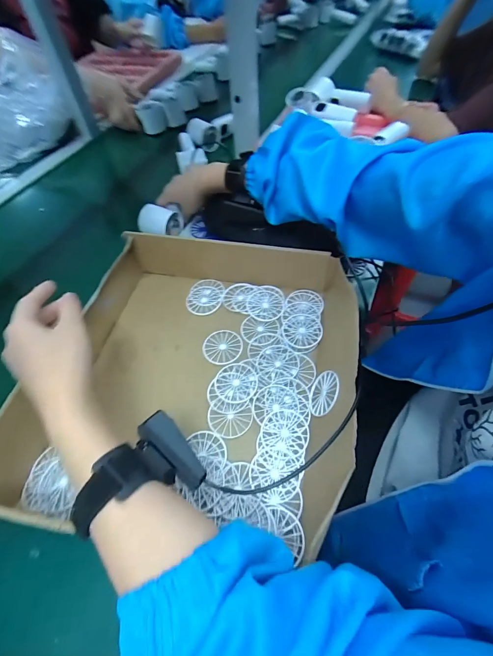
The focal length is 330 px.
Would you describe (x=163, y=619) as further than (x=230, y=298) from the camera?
No

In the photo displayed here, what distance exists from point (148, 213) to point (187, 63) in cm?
93.8

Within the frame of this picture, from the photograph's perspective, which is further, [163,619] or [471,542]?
[471,542]

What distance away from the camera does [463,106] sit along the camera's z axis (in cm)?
59.7

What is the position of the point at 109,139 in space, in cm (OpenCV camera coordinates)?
(-35.1, -48.3, 83.2)

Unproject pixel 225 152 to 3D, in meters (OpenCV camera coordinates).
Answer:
(-0.053, -0.437, 0.808)

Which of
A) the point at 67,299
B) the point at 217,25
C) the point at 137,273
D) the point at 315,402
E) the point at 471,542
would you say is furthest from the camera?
the point at 217,25

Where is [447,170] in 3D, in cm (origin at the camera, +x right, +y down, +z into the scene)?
(18.0, -14.1, 29.2)

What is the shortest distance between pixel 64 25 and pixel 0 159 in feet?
2.18

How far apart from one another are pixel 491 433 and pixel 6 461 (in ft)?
1.50

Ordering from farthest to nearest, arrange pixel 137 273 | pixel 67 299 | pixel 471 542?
pixel 137 273, pixel 67 299, pixel 471 542

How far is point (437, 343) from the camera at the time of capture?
40.2 centimetres

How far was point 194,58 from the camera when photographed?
1172 millimetres

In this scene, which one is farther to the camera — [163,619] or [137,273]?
[137,273]

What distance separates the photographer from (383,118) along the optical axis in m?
0.74

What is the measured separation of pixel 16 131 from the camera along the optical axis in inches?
29.04

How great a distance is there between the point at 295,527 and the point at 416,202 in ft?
1.06

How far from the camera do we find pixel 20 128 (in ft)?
2.41

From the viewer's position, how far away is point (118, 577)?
7.92 inches

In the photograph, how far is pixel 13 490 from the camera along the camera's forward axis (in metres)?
0.34

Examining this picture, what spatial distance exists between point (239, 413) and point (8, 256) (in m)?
0.76

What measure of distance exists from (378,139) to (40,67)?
0.76 metres

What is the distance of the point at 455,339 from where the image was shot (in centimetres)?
36.6
